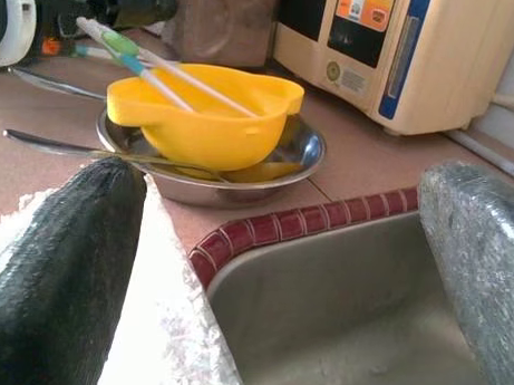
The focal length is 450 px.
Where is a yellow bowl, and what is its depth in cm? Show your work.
Pixel: (215, 137)
Edges: (107, 96), (281, 130)
Apparent size = √((281 − 107)² + (130 − 96)²) = 177 px
Physical size ≈ 11.4 cm
Depth = focal length × physical size ÷ apparent size = 450 × 11.4 ÷ 177 = 29.0 cm
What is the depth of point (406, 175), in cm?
38.0
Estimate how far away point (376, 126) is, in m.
0.46
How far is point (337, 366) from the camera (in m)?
0.38
